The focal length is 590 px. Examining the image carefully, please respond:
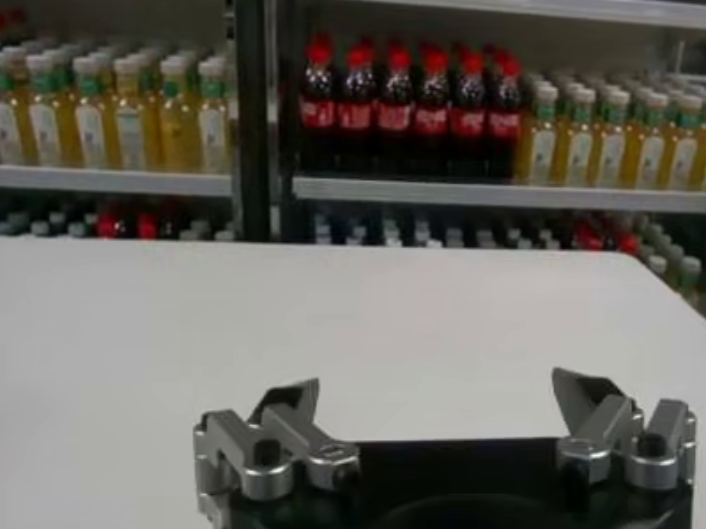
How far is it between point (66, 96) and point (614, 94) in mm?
1002

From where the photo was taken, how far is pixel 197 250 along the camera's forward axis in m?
0.627

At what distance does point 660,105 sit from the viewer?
104.8 cm

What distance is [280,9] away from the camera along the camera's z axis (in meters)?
0.944

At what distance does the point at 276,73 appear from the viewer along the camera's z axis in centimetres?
96.9

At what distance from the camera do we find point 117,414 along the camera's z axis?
1.288 ft

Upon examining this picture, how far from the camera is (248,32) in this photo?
93.4cm

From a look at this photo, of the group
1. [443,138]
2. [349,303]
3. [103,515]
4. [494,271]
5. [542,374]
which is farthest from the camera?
[443,138]

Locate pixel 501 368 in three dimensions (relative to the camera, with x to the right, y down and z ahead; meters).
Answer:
(0.114, 0.080, 0.439)

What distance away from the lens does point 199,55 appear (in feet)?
3.840

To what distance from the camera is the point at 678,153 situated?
108.3cm

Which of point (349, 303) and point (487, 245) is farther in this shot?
point (487, 245)

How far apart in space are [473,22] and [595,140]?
0.414 metres

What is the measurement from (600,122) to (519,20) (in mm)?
360

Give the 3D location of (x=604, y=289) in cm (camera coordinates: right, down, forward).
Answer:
(25.4, 2.5, 56.7)

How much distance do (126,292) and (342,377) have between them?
0.743 ft

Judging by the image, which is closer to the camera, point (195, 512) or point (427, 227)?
point (195, 512)

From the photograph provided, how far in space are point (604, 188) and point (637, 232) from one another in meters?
0.279

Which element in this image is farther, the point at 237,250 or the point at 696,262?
the point at 696,262

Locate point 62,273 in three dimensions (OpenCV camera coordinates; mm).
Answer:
(-264, 8, 574)

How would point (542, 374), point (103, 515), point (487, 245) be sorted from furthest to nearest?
1. point (487, 245)
2. point (542, 374)
3. point (103, 515)

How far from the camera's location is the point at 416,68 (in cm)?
108.5

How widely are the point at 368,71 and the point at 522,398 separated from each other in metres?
0.808
